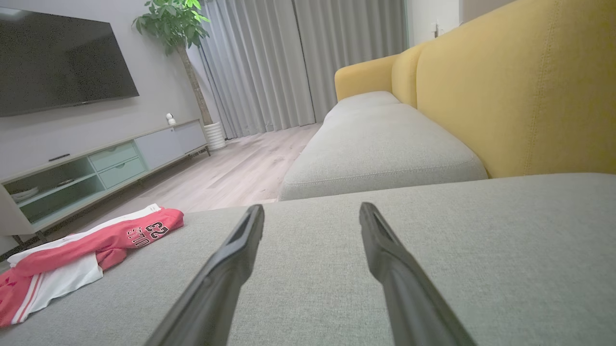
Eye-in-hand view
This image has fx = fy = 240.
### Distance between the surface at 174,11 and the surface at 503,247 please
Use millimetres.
About 3788 mm

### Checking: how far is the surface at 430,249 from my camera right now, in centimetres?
About 26.8 cm

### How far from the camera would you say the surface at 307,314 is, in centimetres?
About 22.7 cm

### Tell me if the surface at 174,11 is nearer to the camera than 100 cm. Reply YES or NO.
NO

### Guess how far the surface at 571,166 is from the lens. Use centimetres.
About 44.7 cm

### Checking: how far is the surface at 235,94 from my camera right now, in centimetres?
About 388.4 cm

